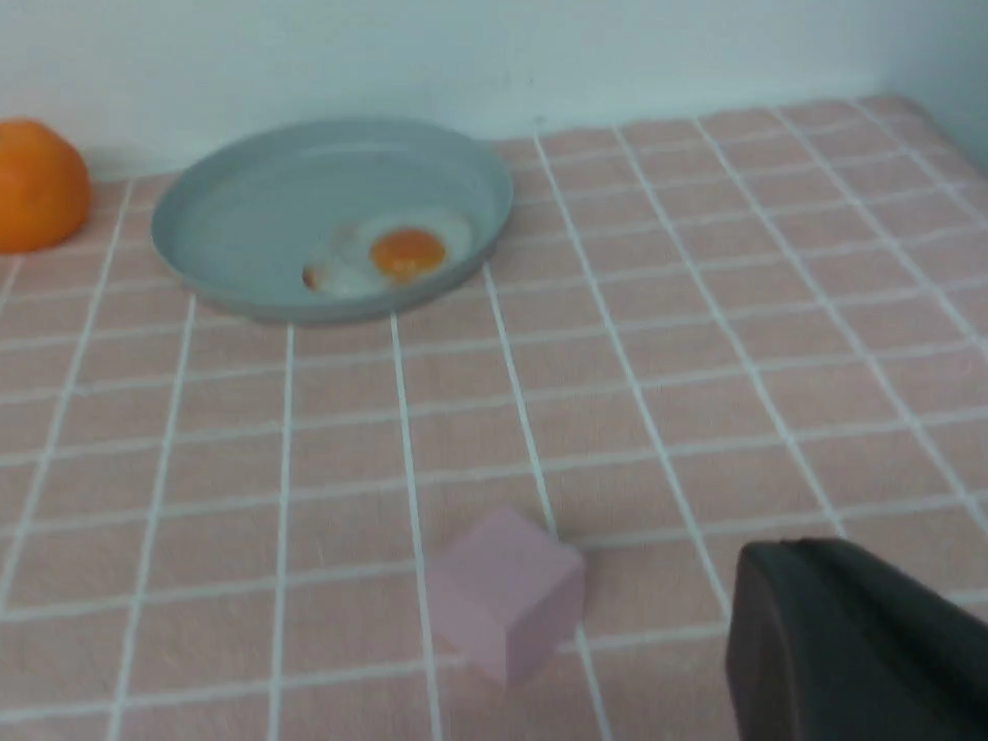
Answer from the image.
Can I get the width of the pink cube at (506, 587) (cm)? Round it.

Approximately 4 cm.

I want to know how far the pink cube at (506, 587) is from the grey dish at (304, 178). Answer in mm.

I get 334 mm.

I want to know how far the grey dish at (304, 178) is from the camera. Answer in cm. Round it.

Depth: 53 cm.

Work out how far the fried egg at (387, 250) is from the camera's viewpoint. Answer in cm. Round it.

Depth: 46 cm.

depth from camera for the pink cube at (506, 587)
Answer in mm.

It's roughly 262 mm from the lens.

